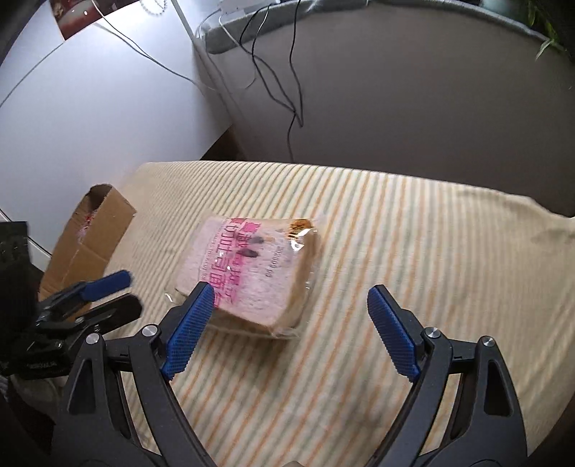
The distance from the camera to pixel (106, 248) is 24.9 centimetres.
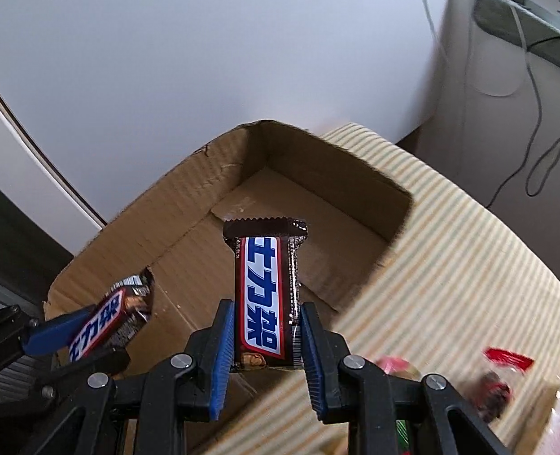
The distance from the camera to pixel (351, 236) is 22.5 centimetres.
